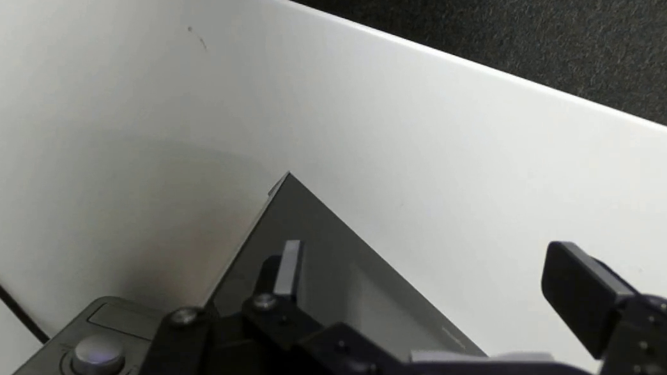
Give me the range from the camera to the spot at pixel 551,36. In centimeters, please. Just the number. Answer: 114.8
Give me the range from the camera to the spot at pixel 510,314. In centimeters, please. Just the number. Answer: 36.8
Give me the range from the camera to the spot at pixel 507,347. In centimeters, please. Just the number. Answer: 37.7
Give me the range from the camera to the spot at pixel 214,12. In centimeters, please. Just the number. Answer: 31.7
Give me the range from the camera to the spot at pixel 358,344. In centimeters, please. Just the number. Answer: 9.1
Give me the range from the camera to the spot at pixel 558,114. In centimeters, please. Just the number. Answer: 32.3
